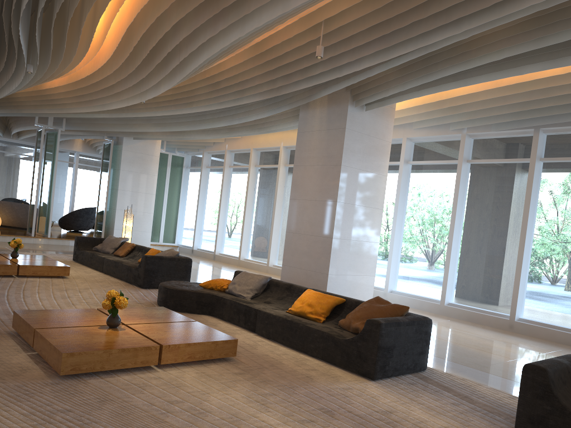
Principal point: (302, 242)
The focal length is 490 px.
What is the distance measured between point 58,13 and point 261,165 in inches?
251

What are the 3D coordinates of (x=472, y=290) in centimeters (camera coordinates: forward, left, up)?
(932, -320, -91)

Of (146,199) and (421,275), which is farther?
(146,199)

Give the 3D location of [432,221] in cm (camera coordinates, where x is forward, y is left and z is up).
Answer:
(1007, -264, 43)

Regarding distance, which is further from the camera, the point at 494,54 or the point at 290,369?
the point at 494,54

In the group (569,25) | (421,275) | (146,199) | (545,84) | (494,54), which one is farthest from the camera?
(146,199)

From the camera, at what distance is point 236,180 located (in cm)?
1539

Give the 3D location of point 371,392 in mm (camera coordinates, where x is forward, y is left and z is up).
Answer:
(4336, -600, -1312)

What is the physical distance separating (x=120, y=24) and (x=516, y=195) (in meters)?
7.23

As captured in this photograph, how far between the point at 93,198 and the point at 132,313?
18928 mm

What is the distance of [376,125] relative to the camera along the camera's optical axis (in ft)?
29.0

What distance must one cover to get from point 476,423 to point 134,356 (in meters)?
2.80

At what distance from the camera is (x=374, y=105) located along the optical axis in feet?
27.3

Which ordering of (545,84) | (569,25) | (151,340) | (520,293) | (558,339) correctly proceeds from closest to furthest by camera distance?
(151,340), (569,25), (545,84), (558,339), (520,293)

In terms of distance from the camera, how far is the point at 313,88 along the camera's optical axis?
8172 millimetres

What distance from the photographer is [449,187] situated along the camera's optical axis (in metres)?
9.83

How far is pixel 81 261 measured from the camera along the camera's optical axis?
35.1ft

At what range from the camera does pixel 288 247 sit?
9.25 meters

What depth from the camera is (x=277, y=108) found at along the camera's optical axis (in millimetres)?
9529

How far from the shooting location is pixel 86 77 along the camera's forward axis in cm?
1056

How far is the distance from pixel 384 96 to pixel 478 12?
2.84m

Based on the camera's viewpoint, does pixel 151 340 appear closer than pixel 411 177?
Yes

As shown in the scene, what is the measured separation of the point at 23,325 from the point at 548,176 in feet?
26.3
